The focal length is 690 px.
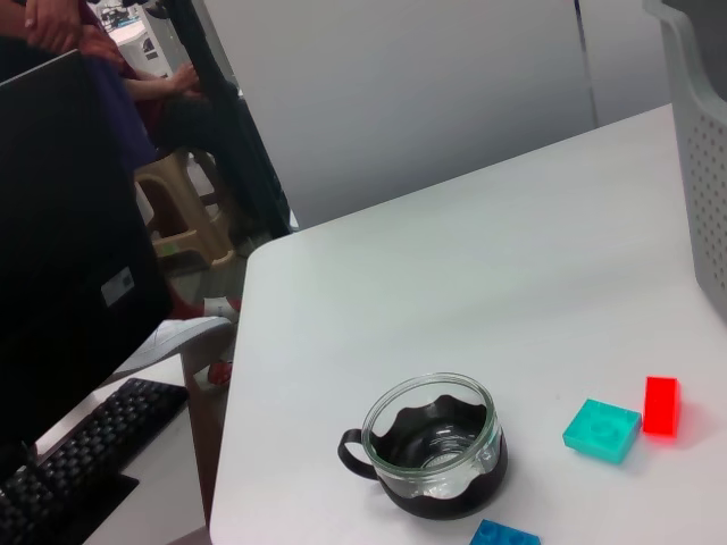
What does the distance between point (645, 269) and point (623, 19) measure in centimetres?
37.8

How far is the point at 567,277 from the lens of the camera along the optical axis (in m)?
0.520

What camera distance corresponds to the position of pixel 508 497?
0.373 meters

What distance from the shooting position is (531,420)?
41.3cm

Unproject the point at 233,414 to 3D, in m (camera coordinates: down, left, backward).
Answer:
(0.103, 0.102, -0.513)

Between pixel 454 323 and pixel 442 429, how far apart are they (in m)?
0.126

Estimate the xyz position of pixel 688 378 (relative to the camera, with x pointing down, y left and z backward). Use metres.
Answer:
(0.059, -0.184, -0.400)

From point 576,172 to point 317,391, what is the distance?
33.2 cm

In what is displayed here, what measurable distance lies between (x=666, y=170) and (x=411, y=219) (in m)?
0.233

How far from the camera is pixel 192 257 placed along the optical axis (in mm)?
2598

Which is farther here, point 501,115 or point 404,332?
point 501,115

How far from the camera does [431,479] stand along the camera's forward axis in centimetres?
34.5

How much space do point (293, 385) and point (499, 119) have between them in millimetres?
440

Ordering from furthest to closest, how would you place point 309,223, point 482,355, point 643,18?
point 309,223, point 643,18, point 482,355

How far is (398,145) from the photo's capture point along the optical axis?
2.673 feet

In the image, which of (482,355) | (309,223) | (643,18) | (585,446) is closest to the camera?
(585,446)

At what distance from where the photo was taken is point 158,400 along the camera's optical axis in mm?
889

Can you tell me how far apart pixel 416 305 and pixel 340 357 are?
0.076 m

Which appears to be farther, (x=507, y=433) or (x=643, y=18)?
(x=643, y=18)

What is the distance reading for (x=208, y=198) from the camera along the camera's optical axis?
269.8 centimetres

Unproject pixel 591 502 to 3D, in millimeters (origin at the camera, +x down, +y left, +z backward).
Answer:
(115, -113, -354)

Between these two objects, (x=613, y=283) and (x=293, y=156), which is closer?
(x=613, y=283)

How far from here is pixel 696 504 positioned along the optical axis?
0.334 metres
